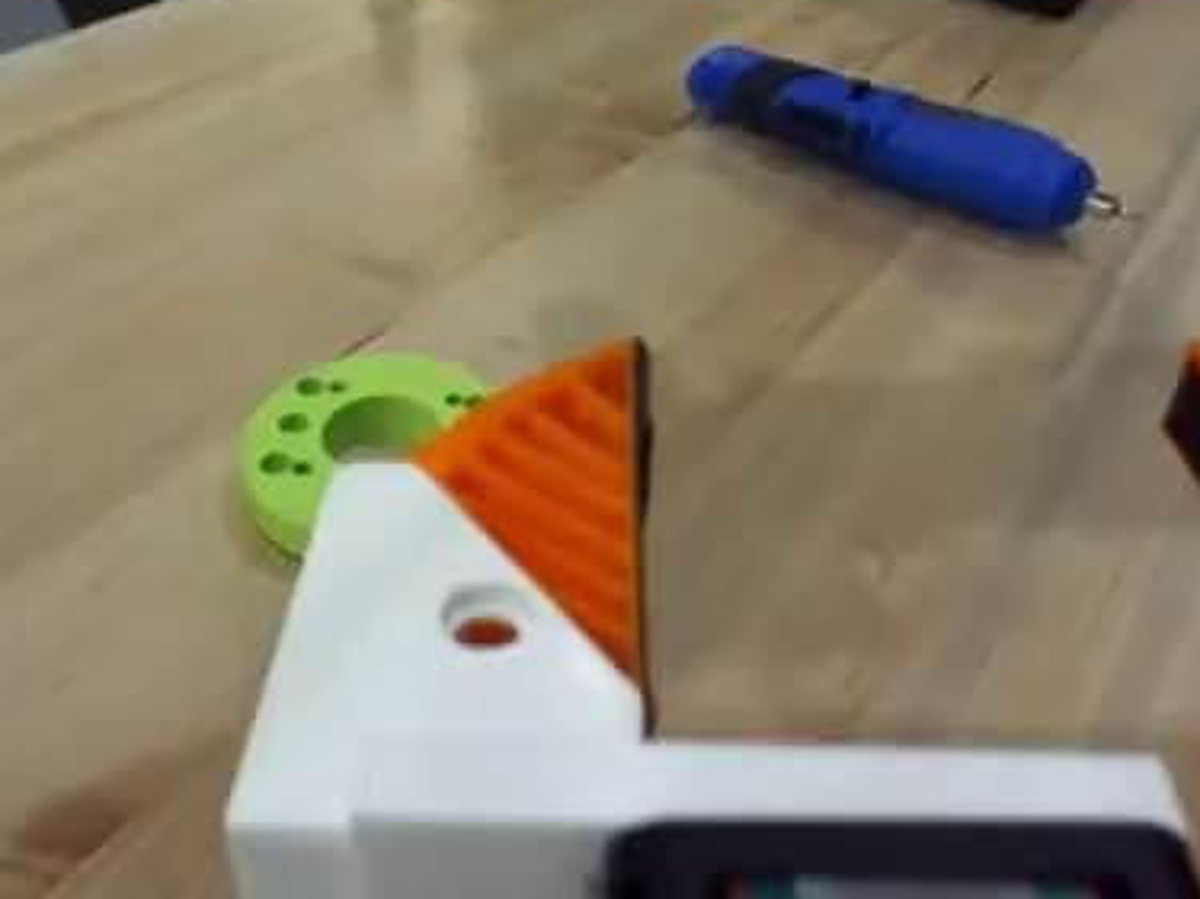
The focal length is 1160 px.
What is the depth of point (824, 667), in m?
0.349
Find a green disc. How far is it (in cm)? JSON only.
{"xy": [360, 439], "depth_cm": 40.2}
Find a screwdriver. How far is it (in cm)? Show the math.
Pixel: (900, 126)
Edges: (687, 81), (1117, 207)
Size in the image = √((1117 - 687)² + (207 - 81)²) = 448 px
Actual size ≈ 22.3 cm
Distance from the camera = focal length · actual size / size in the image = 1160 · 22.3 / 448 = 57.7 cm
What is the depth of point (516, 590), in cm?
11.3
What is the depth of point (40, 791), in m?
0.300
